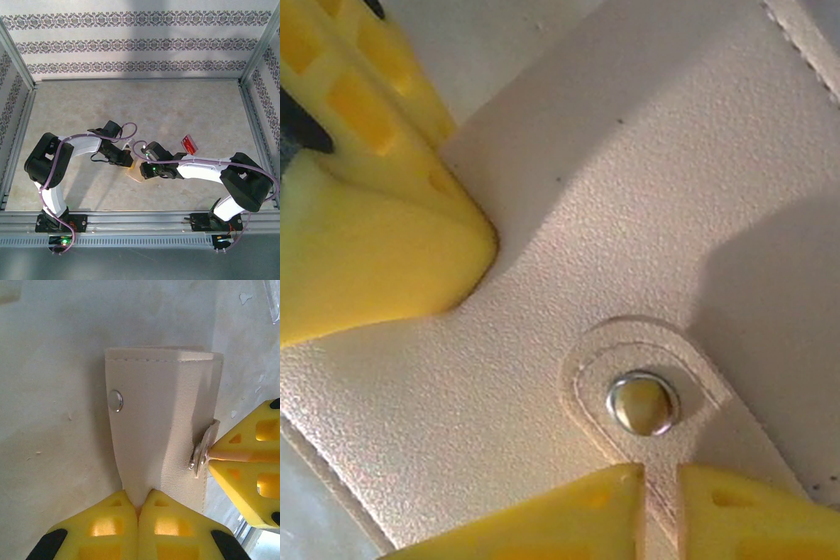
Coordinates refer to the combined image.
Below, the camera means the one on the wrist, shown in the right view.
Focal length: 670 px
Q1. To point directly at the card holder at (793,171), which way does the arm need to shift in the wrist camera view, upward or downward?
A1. up

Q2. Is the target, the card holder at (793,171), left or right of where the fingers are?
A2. right

